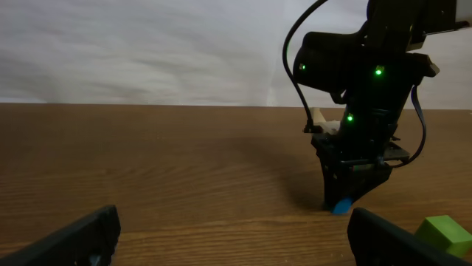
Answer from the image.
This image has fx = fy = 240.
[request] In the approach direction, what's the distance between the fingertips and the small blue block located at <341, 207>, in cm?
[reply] 19.7 cm
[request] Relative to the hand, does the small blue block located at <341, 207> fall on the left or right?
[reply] right
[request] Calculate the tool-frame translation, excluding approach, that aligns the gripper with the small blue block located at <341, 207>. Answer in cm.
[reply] right by 14.7 cm, down by 17.4 cm
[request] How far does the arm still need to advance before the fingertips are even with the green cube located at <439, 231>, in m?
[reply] 0.097 m
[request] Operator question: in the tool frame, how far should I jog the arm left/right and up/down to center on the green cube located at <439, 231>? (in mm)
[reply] right by 187 mm, down by 103 mm
